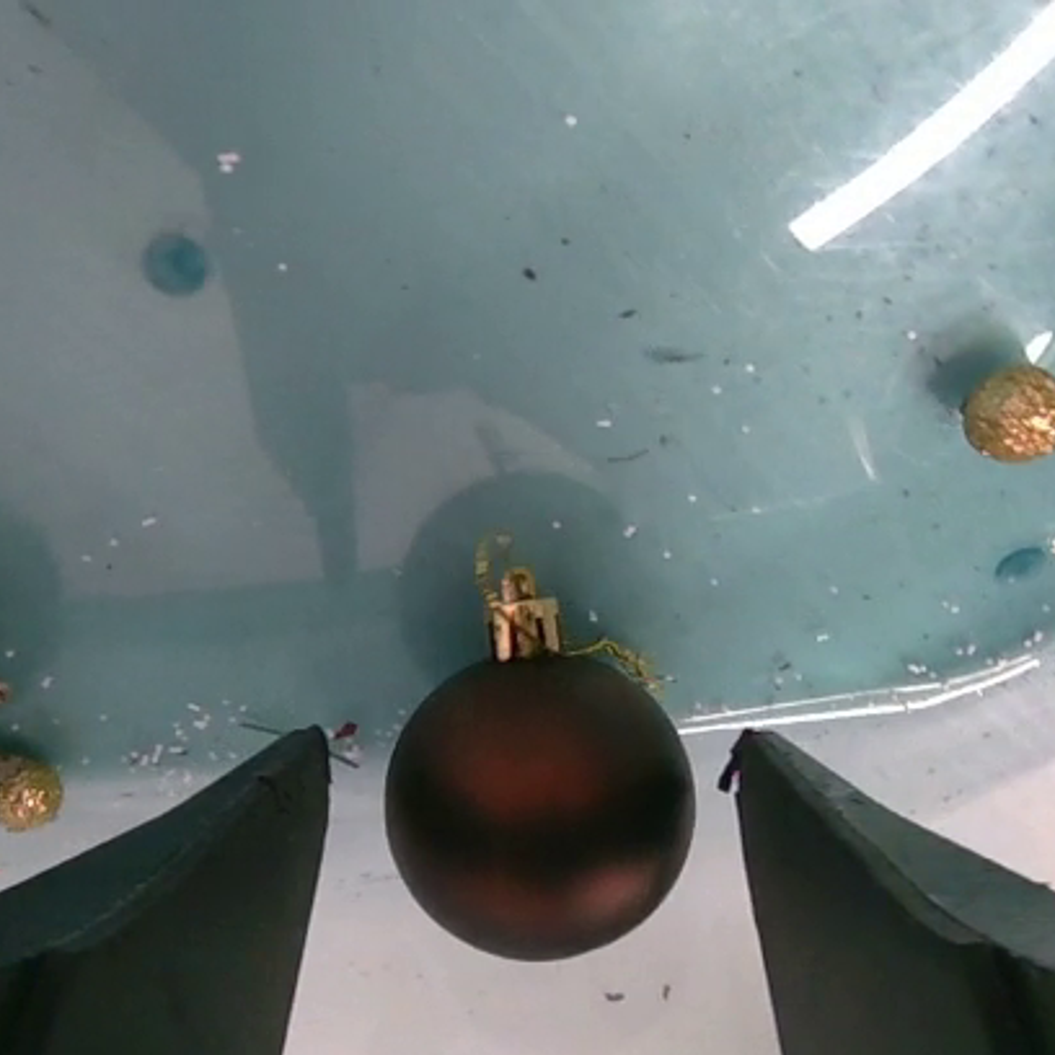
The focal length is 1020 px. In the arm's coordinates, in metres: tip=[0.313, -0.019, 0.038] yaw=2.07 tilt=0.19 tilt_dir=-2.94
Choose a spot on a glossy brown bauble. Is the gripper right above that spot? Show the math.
Glossy brown bauble: pixel (539, 782)
Going straight down, the gripper lands at: (530, 753)
Gap right in the image: about 0.001 m
Gap up in the image: about 0.008 m (measured in the arm's xy plane; from this camera angle, the point appears below the landing spot)
Image right, in the arm's axes = (cos(yaw), sin(yaw)) = (cos(2.07), sin(2.07)) = (-0.479, 0.878)
Image up, in the arm's axes = (-sin(yaw), cos(yaw)) = (-0.878, -0.479)
Move = gap right * image right + gap up * image up = 0.001 * (-0.479, 0.878) + 0.008 * (-0.878, -0.479) = (-0.008, -0.003) m
New position = tip + move = (0.313, -0.019) + (-0.008, -0.003) = (0.305, -0.022) m
Length of the move = sqrt((-0.008)^2 + (-0.003)^2) = 0.009 m
Lined up (within 0.02 m)? 0.009 < 0.02, so yes
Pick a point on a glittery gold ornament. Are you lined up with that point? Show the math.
Glittery gold ornament: pixel (1020, 412)
Going straight down, the gripper lands at: (530, 753)
Gap right in the image: about 0.066 m
Gap up in the image: about 0.047 m
Image right, in the arm's axes = (cos(yaw), sin(yaw)) = (cos(2.07), sin(2.07)) = (-0.479, 0.878)
Image up, in the arm's axes = (-sin(yaw), cos(yaw)) = (-0.878, -0.479)
Move = gap right * image right + gap up * image up = 0.066 * (-0.479, 0.878) + 0.047 * (-0.878, -0.479) = (-0.073, 0.035) m
New position = tip + move = (0.313, -0.019) + (-0.073, 0.035) = (0.240, 0.016) m
Length of the move = sqrt((-0.073)^2 + 0.035^2) = 0.081 m
Lined up (within 0.02 m)? 0.081 >= 0.02, so no
